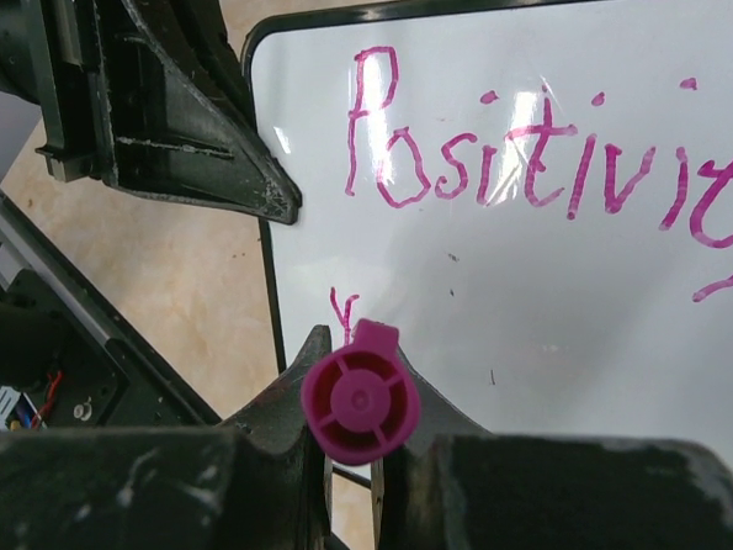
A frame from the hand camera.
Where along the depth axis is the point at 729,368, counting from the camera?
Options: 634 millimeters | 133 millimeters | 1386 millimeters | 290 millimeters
133 millimeters

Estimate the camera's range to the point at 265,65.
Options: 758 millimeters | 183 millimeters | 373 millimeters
183 millimeters

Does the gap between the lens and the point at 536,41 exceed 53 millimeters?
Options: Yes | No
Yes

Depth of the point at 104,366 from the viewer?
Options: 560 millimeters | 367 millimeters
367 millimeters

